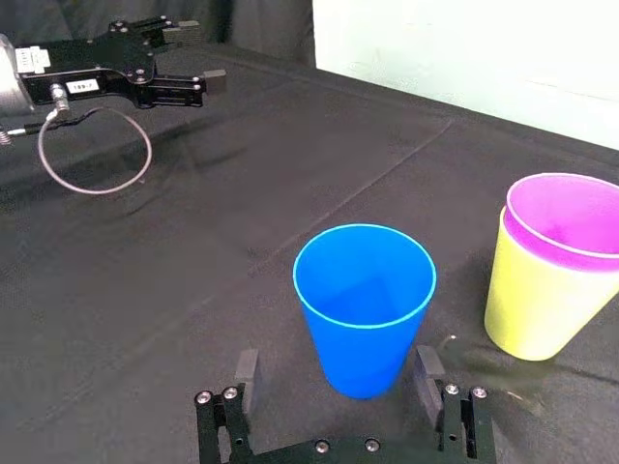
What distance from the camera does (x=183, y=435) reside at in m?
0.203

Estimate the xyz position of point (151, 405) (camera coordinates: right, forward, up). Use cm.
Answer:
(-9.3, 21.6, -9.6)

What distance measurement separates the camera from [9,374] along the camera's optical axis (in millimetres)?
236

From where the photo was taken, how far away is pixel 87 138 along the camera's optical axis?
478 mm

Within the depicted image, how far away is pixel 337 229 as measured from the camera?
0.195 meters

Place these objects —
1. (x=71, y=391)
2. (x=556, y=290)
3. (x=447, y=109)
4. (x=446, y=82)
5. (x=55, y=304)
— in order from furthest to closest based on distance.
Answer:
(x=446, y=82), (x=447, y=109), (x=55, y=304), (x=71, y=391), (x=556, y=290)

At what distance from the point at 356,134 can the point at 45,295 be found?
1.114 feet

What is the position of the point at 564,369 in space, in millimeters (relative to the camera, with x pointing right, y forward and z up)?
(143, 215, -75)

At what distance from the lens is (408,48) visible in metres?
0.778

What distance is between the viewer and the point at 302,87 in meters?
0.566

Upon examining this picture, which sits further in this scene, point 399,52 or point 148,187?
point 399,52

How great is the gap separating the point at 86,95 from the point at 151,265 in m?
0.147

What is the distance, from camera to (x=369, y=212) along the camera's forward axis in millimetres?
336

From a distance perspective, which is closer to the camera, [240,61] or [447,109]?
[447,109]

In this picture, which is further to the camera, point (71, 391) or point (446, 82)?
point (446, 82)

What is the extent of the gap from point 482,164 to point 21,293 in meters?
0.418

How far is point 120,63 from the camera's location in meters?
0.300

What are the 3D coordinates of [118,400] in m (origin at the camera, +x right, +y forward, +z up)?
(-0.113, 0.219, -0.095)

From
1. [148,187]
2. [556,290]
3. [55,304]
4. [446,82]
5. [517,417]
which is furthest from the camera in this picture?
[446,82]

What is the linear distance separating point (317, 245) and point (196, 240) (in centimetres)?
16.4

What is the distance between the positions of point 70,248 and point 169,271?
0.332 feet

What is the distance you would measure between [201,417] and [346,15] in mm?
913

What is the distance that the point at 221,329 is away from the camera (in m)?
0.253
